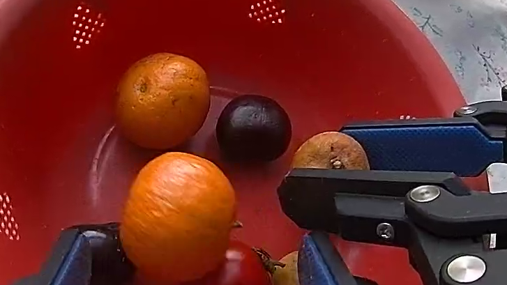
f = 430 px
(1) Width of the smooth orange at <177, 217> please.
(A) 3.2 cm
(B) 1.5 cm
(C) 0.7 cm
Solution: A
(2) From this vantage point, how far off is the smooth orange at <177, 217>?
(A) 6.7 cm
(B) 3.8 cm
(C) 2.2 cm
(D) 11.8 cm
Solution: D
